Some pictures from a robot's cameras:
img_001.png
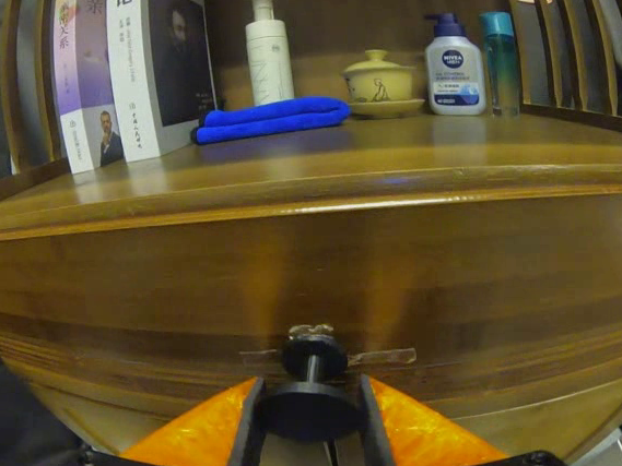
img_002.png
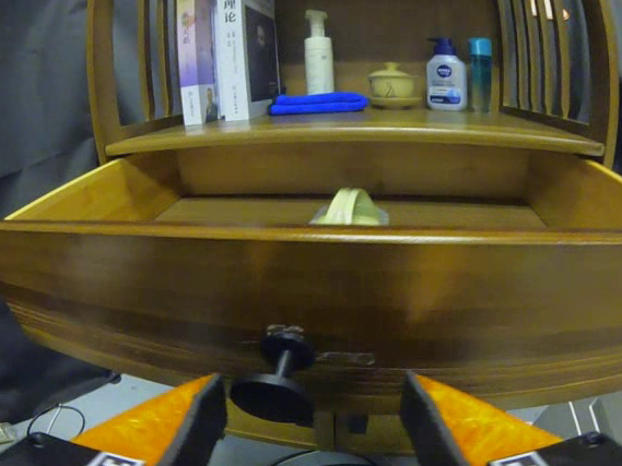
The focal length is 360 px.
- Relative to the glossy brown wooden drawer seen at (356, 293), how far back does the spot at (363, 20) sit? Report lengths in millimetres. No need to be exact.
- 394mm farther.
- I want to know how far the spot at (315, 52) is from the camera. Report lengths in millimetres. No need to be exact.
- 491mm or so.
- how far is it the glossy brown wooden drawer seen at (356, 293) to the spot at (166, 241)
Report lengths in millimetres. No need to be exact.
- approx 83mm
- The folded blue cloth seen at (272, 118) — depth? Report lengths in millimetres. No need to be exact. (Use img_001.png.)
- Somewhere near 294mm.
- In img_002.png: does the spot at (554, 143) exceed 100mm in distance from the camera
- yes
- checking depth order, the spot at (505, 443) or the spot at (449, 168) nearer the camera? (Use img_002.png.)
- Closer: the spot at (505, 443)
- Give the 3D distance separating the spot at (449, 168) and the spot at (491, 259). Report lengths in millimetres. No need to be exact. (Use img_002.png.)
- That's roughly 340mm.
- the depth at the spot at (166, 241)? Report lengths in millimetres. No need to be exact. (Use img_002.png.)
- It's roughly 144mm from the lens.
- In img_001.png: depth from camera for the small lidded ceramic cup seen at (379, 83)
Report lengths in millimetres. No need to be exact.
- Around 312mm.
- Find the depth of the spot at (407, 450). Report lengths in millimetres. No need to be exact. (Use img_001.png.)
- It's about 81mm away.
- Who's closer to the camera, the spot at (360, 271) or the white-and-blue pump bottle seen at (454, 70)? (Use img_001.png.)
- It looks like the spot at (360, 271) is nearer.
